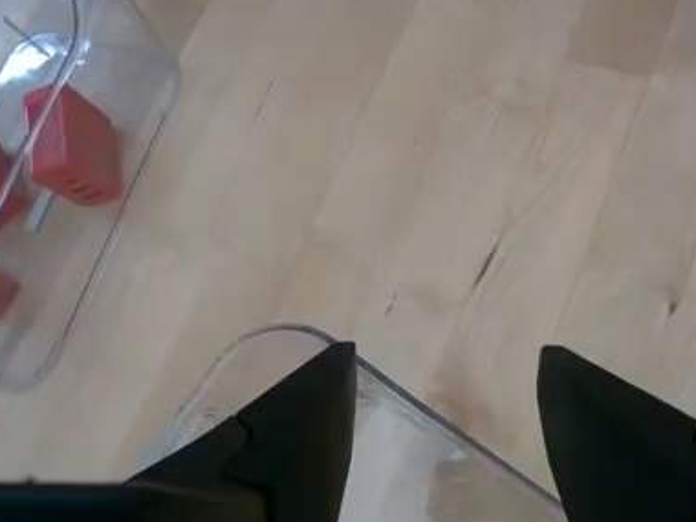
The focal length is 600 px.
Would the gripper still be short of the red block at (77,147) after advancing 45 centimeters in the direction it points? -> Nope.
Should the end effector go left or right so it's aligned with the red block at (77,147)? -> Left.
